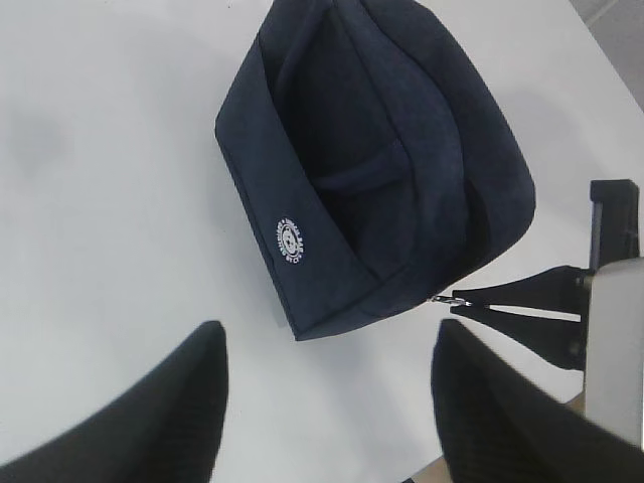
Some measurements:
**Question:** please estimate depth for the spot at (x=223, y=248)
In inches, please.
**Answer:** approx. 16.5 inches

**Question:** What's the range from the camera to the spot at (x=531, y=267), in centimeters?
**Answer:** approx. 52.8 centimeters

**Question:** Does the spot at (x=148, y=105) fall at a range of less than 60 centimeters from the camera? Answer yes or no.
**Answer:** yes

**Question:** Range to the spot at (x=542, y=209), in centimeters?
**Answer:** approx. 56.2 centimeters

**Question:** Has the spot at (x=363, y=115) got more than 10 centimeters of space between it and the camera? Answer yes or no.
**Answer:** yes

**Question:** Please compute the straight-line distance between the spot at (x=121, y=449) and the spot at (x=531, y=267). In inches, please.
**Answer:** approx. 20.6 inches

